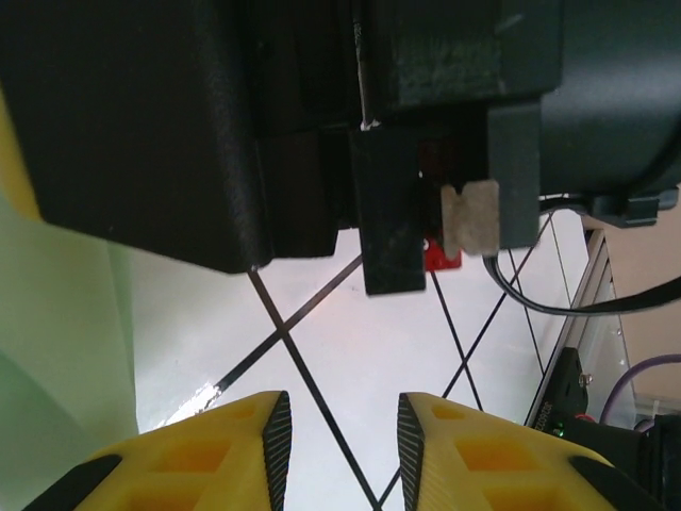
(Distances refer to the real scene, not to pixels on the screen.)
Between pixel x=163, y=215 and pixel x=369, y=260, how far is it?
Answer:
3.2 cm
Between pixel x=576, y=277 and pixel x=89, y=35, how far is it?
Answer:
46.8 cm
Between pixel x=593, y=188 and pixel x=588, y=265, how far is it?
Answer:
45.5 cm
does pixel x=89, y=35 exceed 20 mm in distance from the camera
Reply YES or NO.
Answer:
YES
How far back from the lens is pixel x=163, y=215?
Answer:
6.3 cm
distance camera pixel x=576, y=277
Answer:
43.0 cm
